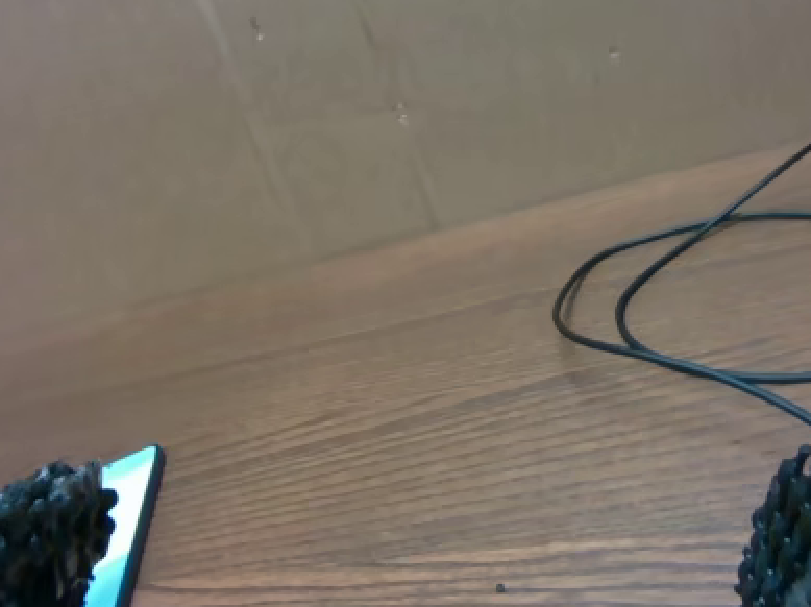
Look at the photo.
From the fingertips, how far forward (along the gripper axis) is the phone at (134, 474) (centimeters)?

Around 27.4cm forward.

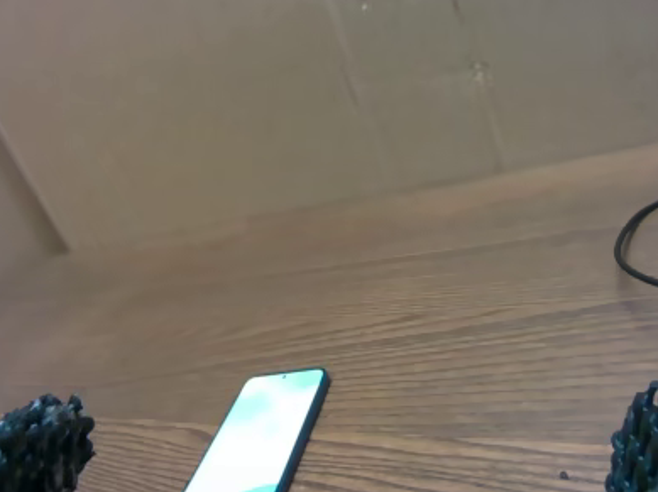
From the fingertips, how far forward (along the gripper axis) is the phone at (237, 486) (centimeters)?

Around 17.4cm forward.

